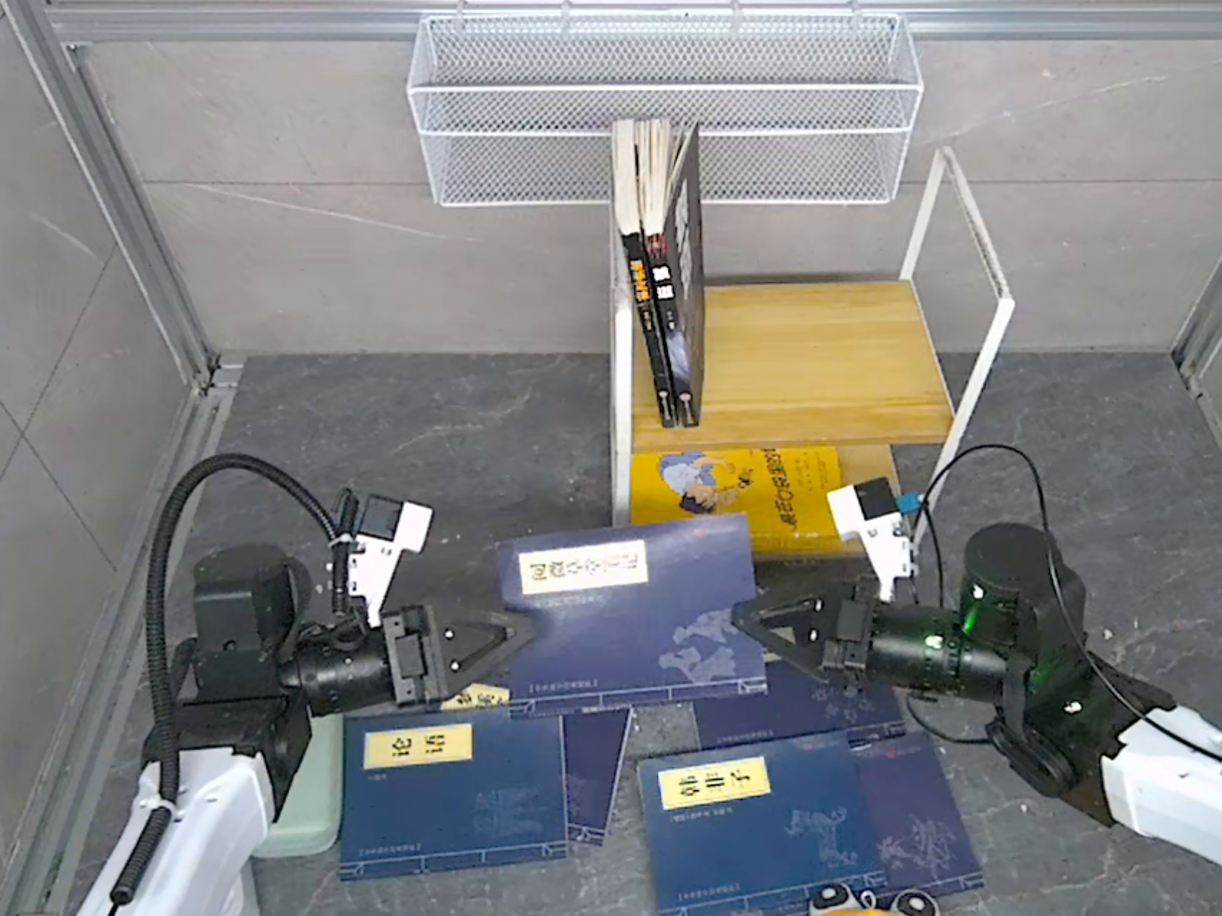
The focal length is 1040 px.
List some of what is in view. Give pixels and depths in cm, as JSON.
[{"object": "black wolf cover book", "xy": [691, 357], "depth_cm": 83.4}, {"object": "blue book", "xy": [746, 840], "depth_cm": 86.6}]
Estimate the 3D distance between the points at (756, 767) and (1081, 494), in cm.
48.7
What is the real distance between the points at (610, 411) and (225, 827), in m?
0.430
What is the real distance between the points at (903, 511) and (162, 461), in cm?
87.6
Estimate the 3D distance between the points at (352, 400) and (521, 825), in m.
0.547
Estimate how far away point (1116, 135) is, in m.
1.053
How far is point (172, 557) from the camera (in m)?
0.618
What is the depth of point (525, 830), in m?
0.863
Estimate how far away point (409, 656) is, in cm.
68.5
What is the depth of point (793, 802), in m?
0.878
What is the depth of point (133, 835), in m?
0.529
